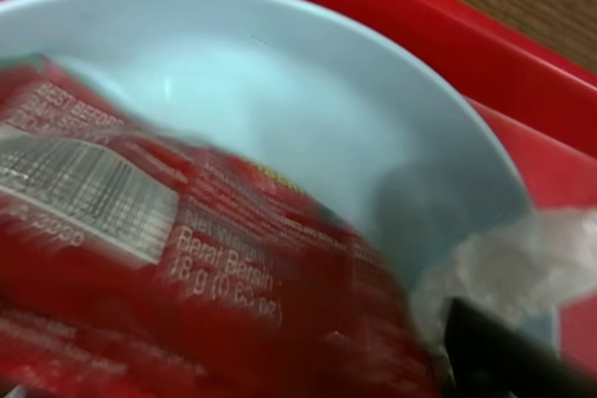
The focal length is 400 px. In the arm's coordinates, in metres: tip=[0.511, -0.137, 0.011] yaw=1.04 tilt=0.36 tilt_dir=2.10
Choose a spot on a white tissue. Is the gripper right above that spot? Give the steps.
White tissue: at (524, 261)
Where the gripper would land: (262, 318)
Offset right in the image: about 0.055 m
Offset up in the image: about 0.017 m
Image right, in the arm's axes = (cos(yaw), sin(yaw)) = (cos(1.04), sin(1.04)) = (0.506, 0.862)
Image up, in the arm's axes = (-sin(yaw), cos(yaw)) = (-0.862, 0.506)
Move = offset right * image right + offset up * image up = 0.055 * (0.506, 0.862) + 0.017 * (-0.862, 0.506) = (0.013, 0.056) m
New position = tip + move = (0.511, -0.137) + (0.013, 0.056) = (0.524, -0.081) m
Length of the move = sqrt(0.013^2 + 0.056^2) = 0.057 m
Lined up (within 0.02 m)? 0.057 >= 0.02, so no
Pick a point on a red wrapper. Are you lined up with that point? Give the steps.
Red wrapper: at (118, 237)
Where the gripper would land: (262, 318)
Offset right in the image: about -0.029 m
Offset up in the image: about 0.026 m
Image right, in the arm's axes = (cos(yaw), sin(yaw)) = (cos(1.04), sin(1.04)) = (0.506, 0.862)
Image up, in the arm's axes = (-sin(yaw), cos(yaw)) = (-0.862, 0.506)
Move = offset right * image right + offset up * image up = -0.029 * (0.506, 0.862) + 0.026 * (-0.862, 0.506) = (-0.037, -0.012) m
New position = tip + move = (0.511, -0.137) + (-0.037, -0.012) = (0.474, -0.149) m
Length of the move = sqrt((-0.037)^2 + (-0.012)^2) = 0.039 m
Lined up (within 0.02 m)? 0.039 >= 0.02, so no
